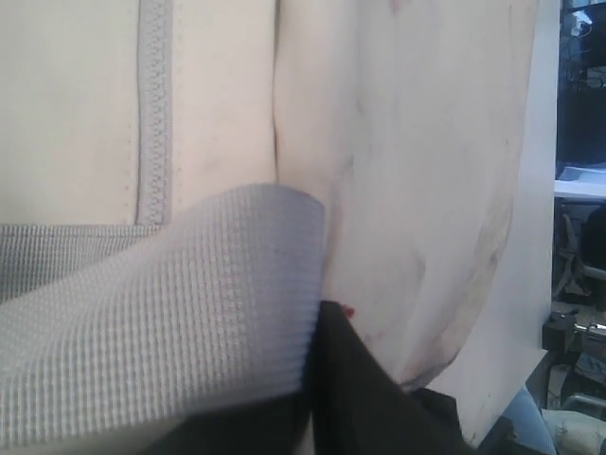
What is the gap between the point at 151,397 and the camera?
0.08m

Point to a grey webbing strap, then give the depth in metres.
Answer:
[162, 323], 0.085 metres

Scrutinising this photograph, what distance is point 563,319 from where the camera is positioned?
0.79 m

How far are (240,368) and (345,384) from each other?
0.061ft

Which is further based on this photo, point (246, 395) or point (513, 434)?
point (513, 434)

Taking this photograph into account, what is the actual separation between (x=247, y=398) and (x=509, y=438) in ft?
2.26

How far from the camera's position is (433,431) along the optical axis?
0.219 feet

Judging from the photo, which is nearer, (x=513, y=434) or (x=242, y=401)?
(x=242, y=401)

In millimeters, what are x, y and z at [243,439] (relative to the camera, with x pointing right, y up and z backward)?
(-8, -31, -62)

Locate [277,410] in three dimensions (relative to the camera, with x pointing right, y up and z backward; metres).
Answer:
(-0.004, -0.031, -0.071)

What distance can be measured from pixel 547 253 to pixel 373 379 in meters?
0.80

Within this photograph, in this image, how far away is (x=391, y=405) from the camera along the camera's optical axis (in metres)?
0.07

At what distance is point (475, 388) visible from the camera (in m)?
0.56

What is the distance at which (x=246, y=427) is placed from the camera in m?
0.07

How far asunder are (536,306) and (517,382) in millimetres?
125

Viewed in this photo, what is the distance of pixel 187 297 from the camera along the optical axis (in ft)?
0.29

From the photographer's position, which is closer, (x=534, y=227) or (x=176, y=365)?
(x=176, y=365)

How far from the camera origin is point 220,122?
16.1cm
